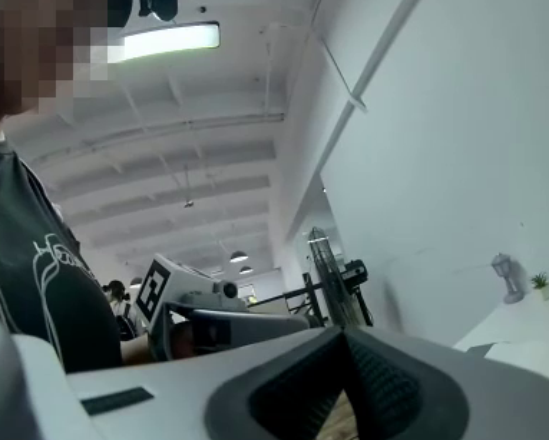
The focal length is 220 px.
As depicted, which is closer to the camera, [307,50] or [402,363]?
[402,363]

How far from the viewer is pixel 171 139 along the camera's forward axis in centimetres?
320.0

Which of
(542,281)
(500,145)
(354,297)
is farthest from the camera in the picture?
(354,297)

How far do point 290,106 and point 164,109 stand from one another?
61.16 inches

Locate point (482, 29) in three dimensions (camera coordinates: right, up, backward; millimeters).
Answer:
(655, 695, -361)

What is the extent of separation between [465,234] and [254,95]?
282.9cm

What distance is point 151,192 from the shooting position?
4.213 meters

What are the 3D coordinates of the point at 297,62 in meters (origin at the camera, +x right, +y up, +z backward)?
(0.145, 1.714, -2.069)

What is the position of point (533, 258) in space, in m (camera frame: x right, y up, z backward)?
(0.816, -0.145, -0.369)

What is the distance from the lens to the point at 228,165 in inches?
152.91

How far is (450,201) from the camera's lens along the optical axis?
70.4 centimetres

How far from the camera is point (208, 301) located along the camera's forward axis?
0.219 m

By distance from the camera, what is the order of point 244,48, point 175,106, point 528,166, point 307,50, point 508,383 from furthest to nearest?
1. point 175,106
2. point 244,48
3. point 307,50
4. point 528,166
5. point 508,383

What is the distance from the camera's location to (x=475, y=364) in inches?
1.82

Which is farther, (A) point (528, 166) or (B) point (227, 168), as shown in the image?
(B) point (227, 168)

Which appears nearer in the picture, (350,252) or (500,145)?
(500,145)

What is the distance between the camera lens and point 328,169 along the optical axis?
1.966 meters

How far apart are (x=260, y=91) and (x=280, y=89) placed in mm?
262

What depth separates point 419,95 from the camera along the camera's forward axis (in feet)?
2.465

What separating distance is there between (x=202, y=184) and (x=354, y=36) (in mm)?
3916

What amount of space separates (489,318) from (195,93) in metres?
3.264

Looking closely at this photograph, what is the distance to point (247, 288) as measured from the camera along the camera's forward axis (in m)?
5.309

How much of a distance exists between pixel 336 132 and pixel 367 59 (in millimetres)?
663
